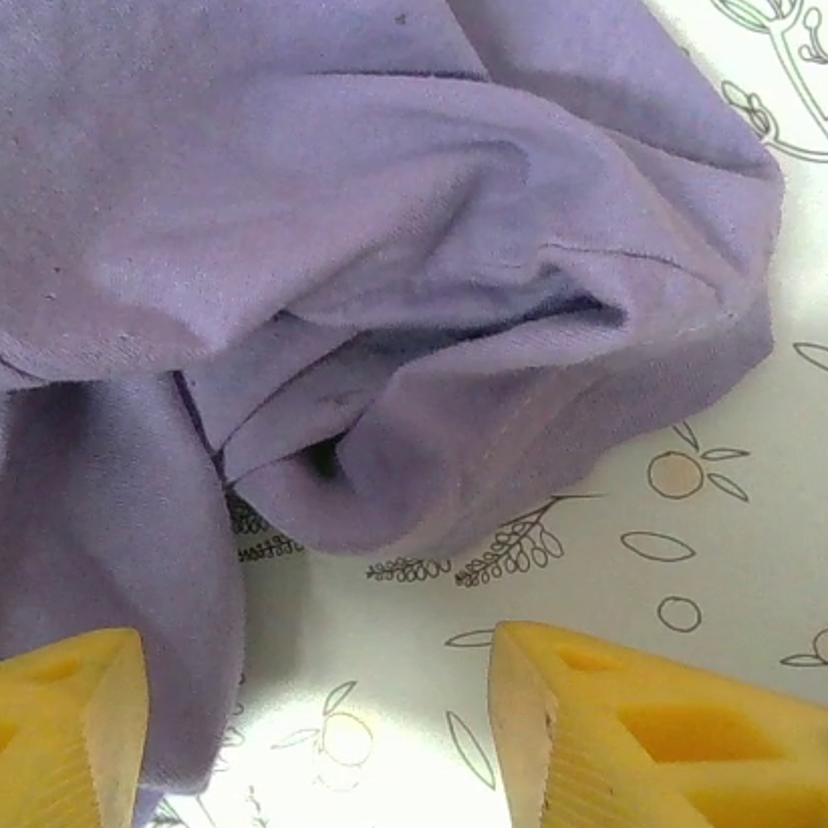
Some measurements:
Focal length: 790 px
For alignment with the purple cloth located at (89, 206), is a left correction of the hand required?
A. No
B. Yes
B
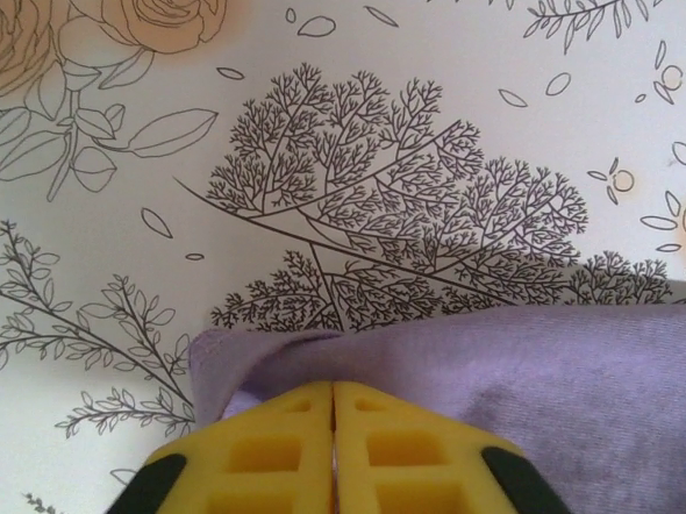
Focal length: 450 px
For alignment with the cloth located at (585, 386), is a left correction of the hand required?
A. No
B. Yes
A
